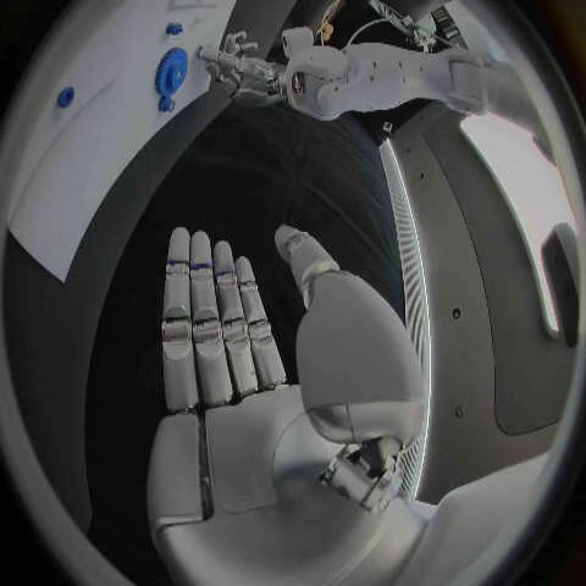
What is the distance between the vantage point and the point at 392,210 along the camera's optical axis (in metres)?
1.570

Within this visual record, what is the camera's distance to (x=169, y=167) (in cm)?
26.8

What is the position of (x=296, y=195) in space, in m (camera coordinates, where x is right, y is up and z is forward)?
(0.044, 0.447, 0.875)

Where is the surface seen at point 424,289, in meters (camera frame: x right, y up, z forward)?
(1.390, 0.031, 1.345)

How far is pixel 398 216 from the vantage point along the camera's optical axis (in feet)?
5.002

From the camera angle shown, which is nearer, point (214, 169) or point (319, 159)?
point (214, 169)

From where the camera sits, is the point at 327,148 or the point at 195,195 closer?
the point at 195,195

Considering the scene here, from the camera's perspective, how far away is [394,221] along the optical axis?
4.985 feet

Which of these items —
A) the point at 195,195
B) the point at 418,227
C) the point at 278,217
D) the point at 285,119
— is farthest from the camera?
the point at 418,227

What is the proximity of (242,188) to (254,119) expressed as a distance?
1.850 ft

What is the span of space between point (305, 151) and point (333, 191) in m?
0.313

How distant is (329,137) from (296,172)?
2.483 ft

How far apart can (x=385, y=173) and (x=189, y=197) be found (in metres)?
2.341

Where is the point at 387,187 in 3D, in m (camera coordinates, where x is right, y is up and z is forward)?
(1.248, 1.072, 1.686)

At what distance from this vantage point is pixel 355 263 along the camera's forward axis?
100.5 centimetres

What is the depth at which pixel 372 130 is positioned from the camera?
207.2 centimetres

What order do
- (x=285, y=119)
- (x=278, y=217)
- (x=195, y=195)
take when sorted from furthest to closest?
1. (x=285, y=119)
2. (x=278, y=217)
3. (x=195, y=195)

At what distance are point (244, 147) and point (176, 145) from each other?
2.194 feet

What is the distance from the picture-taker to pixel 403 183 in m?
1.731

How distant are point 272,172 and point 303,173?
0.753 feet

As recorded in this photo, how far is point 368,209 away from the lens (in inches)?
49.32

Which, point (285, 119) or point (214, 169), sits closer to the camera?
point (214, 169)

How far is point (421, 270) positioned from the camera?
140.2 centimetres
